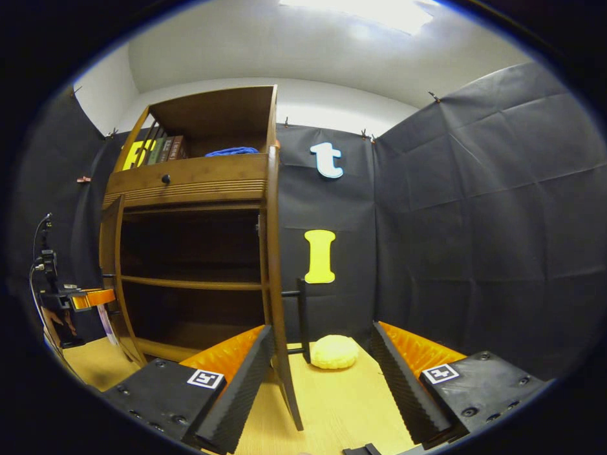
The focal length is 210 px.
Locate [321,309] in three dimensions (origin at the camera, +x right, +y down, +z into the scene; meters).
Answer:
(0.092, 0.501, 1.027)

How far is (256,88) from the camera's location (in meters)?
0.626

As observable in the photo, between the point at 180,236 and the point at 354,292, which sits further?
the point at 354,292

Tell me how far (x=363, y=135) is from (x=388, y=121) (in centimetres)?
78.7

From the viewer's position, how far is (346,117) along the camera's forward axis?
1.382 m

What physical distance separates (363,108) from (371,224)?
58.50 inches

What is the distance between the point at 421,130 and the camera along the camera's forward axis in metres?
0.831

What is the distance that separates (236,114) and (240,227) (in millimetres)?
576

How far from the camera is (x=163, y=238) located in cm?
77.4

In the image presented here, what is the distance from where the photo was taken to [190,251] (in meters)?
0.786

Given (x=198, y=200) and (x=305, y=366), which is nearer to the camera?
(x=198, y=200)

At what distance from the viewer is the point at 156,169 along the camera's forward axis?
47.5cm

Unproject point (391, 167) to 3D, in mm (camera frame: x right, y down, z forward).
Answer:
(498, -394, 1068)

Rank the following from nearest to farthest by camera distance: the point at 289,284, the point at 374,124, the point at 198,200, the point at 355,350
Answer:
the point at 198,200
the point at 355,350
the point at 289,284
the point at 374,124

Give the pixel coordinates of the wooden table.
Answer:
(348, 409)

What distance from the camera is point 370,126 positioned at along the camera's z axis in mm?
1438

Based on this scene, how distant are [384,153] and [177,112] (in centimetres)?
116.9

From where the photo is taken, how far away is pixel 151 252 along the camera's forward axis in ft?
2.344
